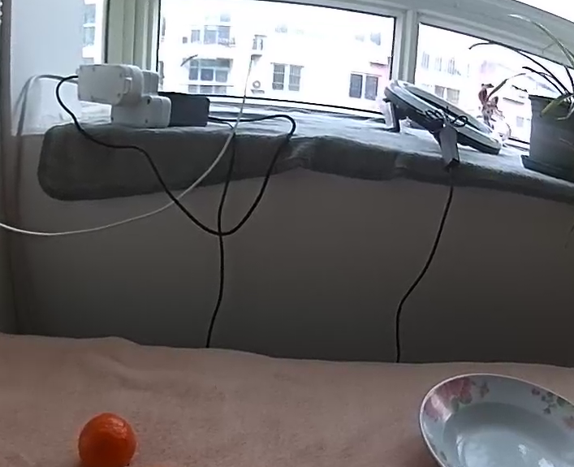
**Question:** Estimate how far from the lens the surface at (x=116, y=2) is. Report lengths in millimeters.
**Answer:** 1134 millimetres

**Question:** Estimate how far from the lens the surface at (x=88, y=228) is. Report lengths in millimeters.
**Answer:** 566 millimetres

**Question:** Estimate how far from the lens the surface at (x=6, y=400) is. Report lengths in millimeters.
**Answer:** 344 millimetres

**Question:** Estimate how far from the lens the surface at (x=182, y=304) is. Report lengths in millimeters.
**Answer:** 592 millimetres

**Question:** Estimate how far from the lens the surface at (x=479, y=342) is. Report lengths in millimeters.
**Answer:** 647 millimetres

